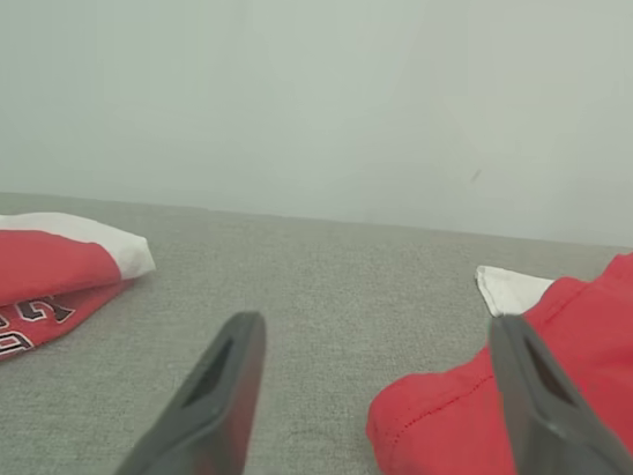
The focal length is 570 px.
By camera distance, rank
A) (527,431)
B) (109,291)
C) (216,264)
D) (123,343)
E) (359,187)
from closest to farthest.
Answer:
1. (527,431)
2. (123,343)
3. (109,291)
4. (216,264)
5. (359,187)

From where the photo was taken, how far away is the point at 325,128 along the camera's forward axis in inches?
24.36

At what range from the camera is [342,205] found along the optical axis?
65.2 centimetres

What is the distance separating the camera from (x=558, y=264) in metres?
0.425

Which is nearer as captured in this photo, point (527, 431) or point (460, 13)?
point (527, 431)

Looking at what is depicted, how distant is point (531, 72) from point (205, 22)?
13.29 inches

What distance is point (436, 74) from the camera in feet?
1.979

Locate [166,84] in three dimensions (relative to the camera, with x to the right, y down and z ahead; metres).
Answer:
(-0.147, -0.150, 0.594)

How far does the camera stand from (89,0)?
1.848 ft

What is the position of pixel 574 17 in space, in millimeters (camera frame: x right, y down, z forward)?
(266, -225, 589)

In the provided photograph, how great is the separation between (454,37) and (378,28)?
3.11 inches

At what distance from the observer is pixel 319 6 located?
57.4 cm

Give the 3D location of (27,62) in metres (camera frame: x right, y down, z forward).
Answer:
(-0.278, -0.166, 0.582)

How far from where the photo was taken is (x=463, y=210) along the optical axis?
66.5 cm

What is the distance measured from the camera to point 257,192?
642mm

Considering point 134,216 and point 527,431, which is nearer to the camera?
point 527,431

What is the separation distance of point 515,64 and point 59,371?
0.534m

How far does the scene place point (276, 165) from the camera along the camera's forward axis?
24.89 inches

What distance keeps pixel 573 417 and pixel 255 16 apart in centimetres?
55.9

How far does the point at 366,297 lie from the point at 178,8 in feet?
1.232

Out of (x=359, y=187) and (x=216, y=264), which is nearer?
(x=216, y=264)

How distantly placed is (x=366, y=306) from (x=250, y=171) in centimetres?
33.9

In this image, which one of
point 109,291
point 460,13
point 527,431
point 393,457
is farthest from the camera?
point 460,13
